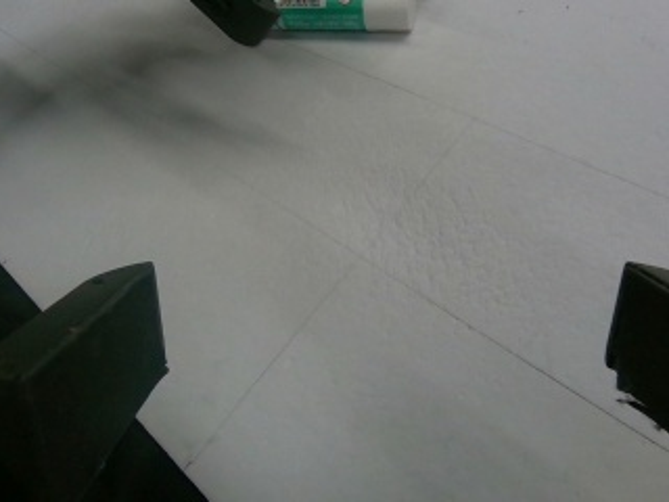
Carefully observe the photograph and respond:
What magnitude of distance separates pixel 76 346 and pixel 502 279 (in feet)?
0.518

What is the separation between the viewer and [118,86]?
0.292 meters

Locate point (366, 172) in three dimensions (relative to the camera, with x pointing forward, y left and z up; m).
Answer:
(0.221, -0.016, 0.038)

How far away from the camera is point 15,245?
244mm

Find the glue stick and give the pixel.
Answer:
[343,17]

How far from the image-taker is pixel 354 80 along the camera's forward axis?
253 mm

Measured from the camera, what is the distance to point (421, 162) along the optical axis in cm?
21.8

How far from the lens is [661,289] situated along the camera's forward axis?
0.075 metres

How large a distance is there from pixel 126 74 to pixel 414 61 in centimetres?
18.6

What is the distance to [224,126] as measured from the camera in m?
0.255

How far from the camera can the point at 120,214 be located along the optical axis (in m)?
0.240

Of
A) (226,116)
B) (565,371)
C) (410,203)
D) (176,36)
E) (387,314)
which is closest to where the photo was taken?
(565,371)

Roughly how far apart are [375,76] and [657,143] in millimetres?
141

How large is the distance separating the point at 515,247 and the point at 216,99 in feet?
0.615

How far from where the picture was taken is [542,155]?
206mm

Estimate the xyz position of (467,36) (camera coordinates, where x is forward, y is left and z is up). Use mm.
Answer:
(252, -75, 120)

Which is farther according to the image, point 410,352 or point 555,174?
point 555,174

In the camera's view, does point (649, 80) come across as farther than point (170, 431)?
Yes
